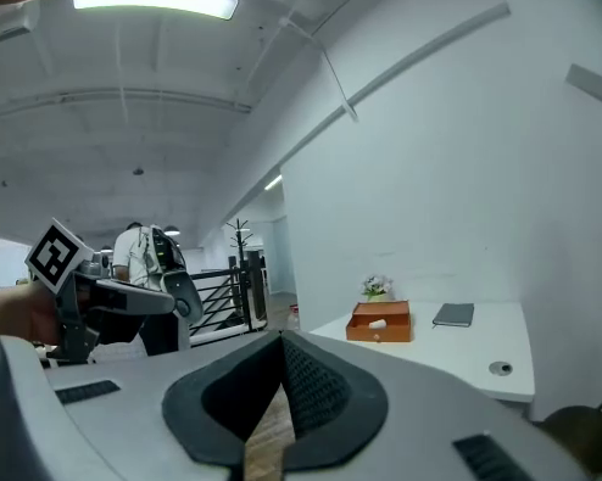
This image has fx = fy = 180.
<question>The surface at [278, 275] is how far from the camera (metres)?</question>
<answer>Looks like 5.588 m.</answer>
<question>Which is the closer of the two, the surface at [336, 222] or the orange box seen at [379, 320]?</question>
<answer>Pretty sure it's the orange box seen at [379, 320].</answer>
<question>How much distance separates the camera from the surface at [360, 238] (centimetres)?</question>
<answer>The depth is 129.4 cm.</answer>
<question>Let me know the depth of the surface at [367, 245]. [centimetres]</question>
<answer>124.7 cm.</answer>
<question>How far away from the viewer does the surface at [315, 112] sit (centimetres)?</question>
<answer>I'd say 146.6 cm.</answer>
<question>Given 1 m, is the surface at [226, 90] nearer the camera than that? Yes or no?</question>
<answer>No</answer>
